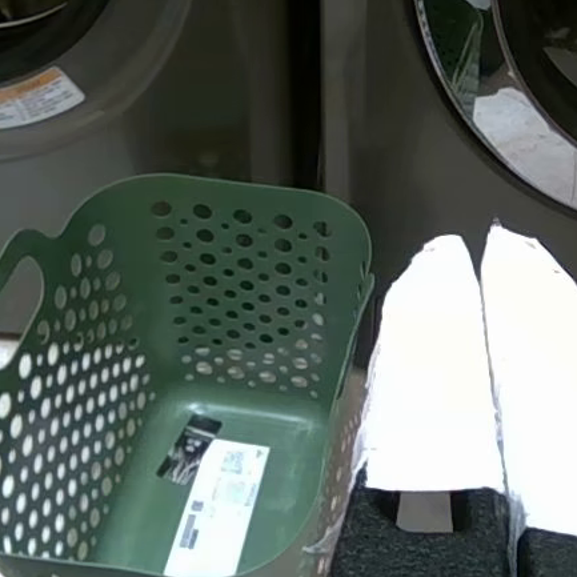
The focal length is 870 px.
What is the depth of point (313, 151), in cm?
88.7
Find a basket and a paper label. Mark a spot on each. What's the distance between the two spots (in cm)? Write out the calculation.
Basket: at (161, 415), depth ~ 97.3 cm
Paper label: at (216, 505), depth ~ 91.6 cm
Offset across the image ~ 11.5 cm
Depth offset = 97.3 - 91.6 = 5.7 cm
Straight-line distance = sqrt(offset across the image**2 + depth offset**2) = sqrt(11.5**2 + 5.7**2) = 12.8 cm
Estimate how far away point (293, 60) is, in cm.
80.0
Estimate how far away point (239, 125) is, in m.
0.823
